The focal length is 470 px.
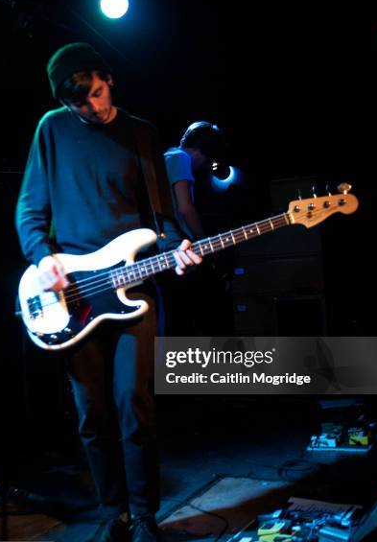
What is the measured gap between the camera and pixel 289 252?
29.5 ft

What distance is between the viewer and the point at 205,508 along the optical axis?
2.74m

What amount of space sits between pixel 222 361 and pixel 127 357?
5042mm

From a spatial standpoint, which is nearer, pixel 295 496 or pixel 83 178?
pixel 83 178

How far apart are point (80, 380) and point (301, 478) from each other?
1773 mm

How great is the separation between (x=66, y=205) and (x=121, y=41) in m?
4.82

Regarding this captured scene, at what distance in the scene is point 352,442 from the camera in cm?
388

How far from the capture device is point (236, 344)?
25.0 ft

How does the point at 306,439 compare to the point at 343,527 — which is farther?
the point at 306,439

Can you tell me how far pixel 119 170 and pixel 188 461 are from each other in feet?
8.02

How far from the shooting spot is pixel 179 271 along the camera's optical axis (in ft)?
7.63

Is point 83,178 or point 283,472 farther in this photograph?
point 283,472

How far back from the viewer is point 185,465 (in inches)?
143

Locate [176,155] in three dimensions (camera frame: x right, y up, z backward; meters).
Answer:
(-0.10, 0.96, -3.87)

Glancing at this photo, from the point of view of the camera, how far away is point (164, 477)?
11.2 ft

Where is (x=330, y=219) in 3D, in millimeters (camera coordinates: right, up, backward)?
(2875, 1050, -9428)

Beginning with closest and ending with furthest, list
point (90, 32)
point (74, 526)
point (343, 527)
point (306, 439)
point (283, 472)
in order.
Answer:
1. point (343, 527)
2. point (74, 526)
3. point (283, 472)
4. point (306, 439)
5. point (90, 32)

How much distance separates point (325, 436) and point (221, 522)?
5.69ft

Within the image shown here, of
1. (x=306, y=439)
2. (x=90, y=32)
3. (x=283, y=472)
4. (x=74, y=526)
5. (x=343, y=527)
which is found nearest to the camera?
(x=343, y=527)

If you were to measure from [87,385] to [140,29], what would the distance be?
5447 millimetres

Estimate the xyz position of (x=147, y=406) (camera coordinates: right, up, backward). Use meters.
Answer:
(-0.20, -0.66, -2.30)

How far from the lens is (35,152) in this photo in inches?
97.9

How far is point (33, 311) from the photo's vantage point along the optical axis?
238 centimetres
